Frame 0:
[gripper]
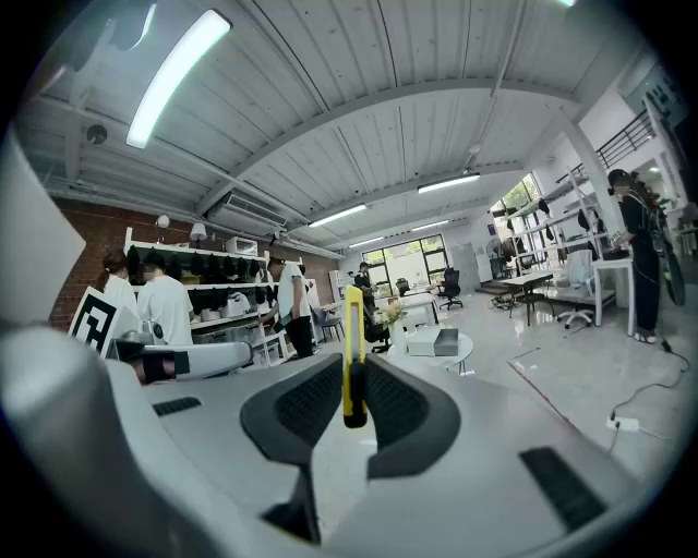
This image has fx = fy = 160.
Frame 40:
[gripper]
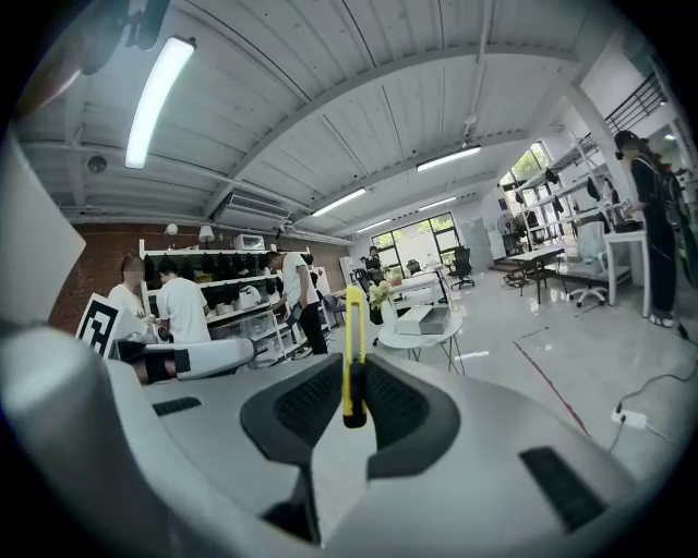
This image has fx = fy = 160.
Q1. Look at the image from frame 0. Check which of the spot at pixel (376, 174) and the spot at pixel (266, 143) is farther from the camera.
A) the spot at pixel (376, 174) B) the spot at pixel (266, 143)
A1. A

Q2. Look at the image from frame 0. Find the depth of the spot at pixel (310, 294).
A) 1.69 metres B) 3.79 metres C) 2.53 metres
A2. B

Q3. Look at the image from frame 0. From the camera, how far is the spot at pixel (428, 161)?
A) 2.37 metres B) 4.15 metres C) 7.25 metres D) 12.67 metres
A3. A

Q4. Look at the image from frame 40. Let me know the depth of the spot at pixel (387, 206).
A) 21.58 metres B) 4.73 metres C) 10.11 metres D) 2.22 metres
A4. B

